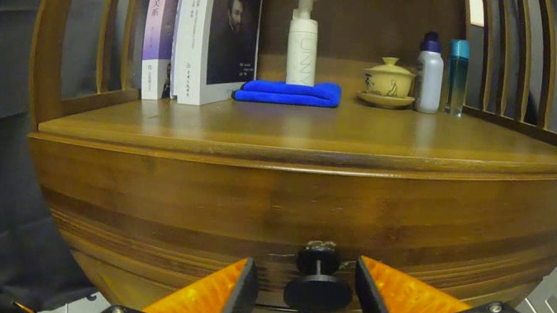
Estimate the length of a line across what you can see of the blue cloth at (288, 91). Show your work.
Actual size ≈ 13.3 cm
Opposite edges: (240, 88), (341, 95)
Size in pixels = √((341 - 240)² + (95 - 88)²) = 101 px
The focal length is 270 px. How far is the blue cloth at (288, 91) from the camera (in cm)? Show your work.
Distance = focal length × actual size / size in pixels = 270 × 13.3 / 101 = 35.6 cm
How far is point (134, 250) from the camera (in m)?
0.167
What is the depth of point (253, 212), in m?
0.154
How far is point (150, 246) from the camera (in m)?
0.165
